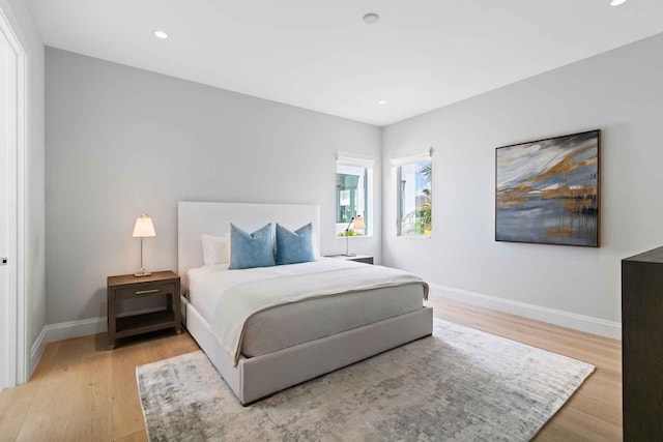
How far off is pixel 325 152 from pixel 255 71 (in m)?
1.69

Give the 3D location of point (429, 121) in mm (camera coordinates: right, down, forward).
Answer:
(1437, -1460, 4691)

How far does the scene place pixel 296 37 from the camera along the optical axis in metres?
2.78

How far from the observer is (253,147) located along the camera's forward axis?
13.5 feet

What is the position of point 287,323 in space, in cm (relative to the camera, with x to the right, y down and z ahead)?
(-29, 68, 213)

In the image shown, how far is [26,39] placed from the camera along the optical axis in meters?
2.28

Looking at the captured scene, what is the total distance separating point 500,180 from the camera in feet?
12.6

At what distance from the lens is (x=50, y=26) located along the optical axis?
8.62 ft

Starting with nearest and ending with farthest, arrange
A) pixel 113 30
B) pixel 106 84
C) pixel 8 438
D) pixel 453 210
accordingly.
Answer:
1. pixel 8 438
2. pixel 113 30
3. pixel 106 84
4. pixel 453 210

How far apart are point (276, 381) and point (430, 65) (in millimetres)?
3192

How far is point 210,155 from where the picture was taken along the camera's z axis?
3.79 metres

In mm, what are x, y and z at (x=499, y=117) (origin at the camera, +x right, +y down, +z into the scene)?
(2033, -1251, 3859)

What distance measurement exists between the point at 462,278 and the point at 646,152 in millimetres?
2271

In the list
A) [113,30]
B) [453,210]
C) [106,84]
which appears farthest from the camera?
[453,210]

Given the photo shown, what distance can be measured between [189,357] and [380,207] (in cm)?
378

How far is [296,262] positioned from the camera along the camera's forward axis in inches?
144

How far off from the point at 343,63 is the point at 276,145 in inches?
59.5

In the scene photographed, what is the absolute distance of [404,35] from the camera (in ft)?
8.93

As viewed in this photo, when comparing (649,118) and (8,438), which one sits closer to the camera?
(8,438)

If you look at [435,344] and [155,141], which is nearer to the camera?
[435,344]

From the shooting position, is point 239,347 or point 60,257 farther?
point 60,257

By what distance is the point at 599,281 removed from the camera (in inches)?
122

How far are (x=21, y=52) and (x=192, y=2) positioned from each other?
3.88ft
